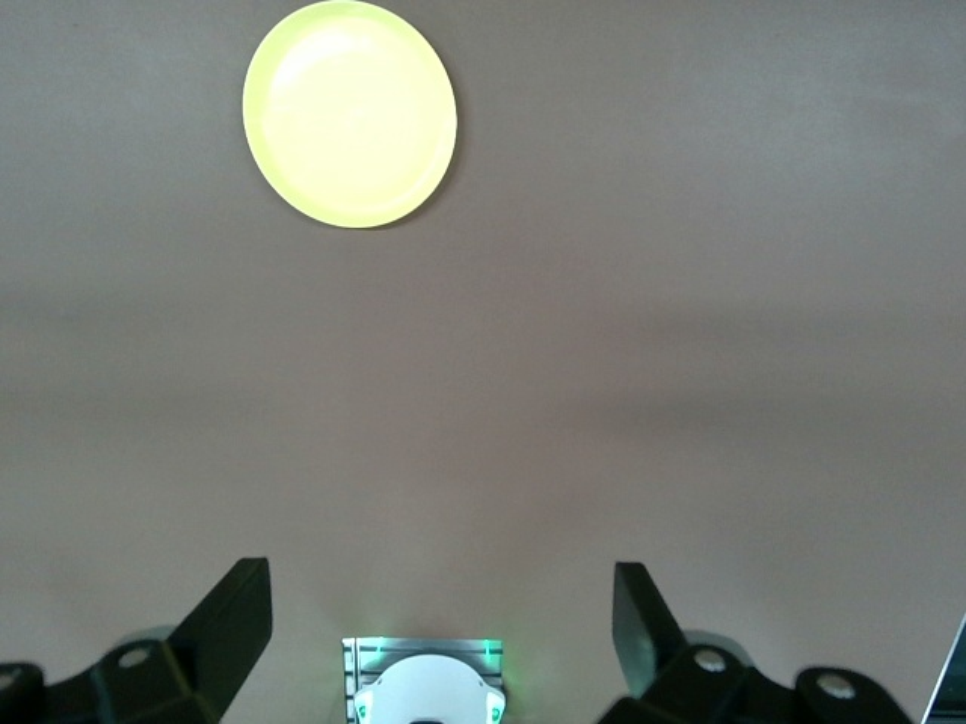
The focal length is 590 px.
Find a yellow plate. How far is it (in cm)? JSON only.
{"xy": [347, 104], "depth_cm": 51.3}
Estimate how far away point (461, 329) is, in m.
0.59
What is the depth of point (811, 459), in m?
0.65
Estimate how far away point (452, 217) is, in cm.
55.2
